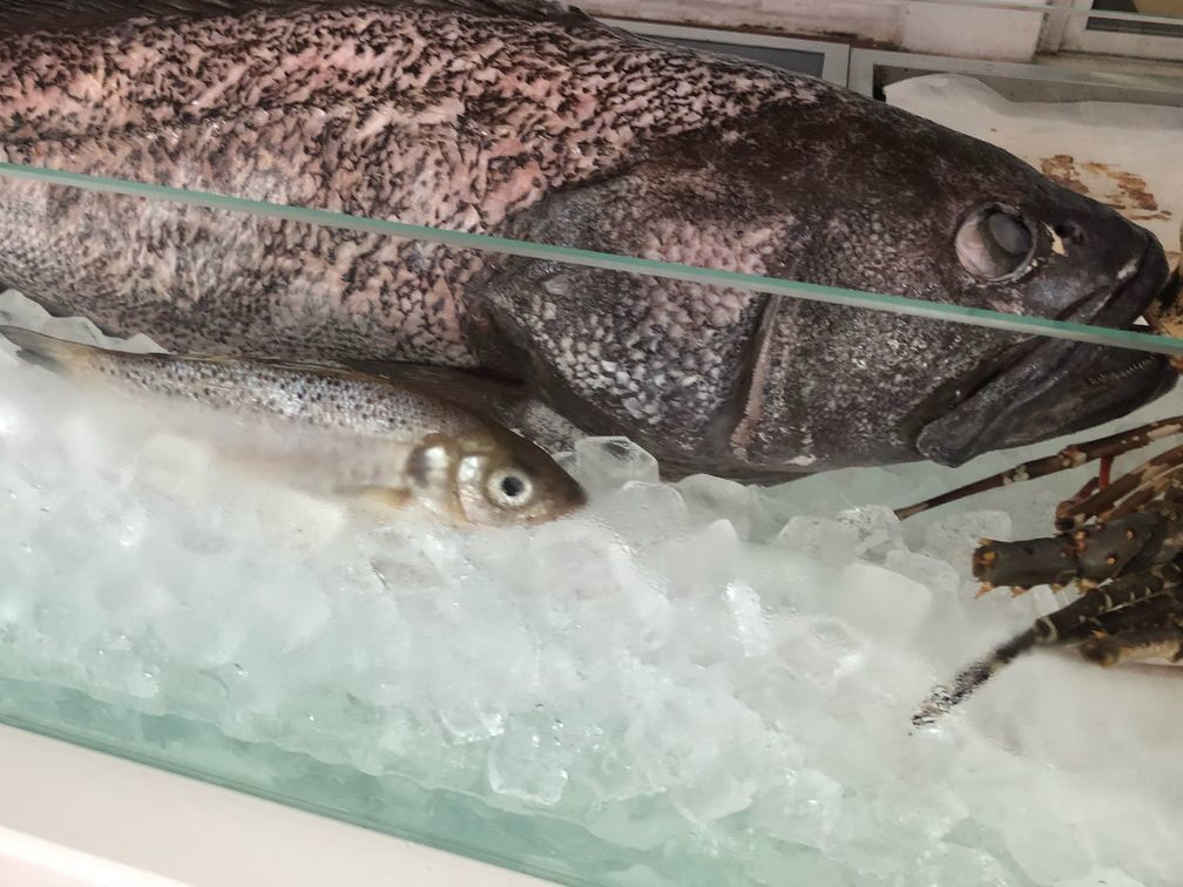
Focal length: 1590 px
Input: What is the direct line distance between the ice cube seen at [881, 601] and the small silver fish seen at [351, 411]?
[a] 16 in
[b] 5 in
[c] 9 in
Output: [c]
Input: Does the small silver fish seen at [351, 411] lie beyond 20 in of the camera?
[a] Yes
[b] No
Output: [a]
Input: Tell me how far into the scene the ice cube seen at [881, 601] sits, measured from the camera.
[a] 45 in
[b] 25 in
Output: [b]
Input: i need the depth for the spot at pixel [414, 515]
[a] 14 in
[b] 4 in
[c] 8 in
[d] 26 in
Output: [d]
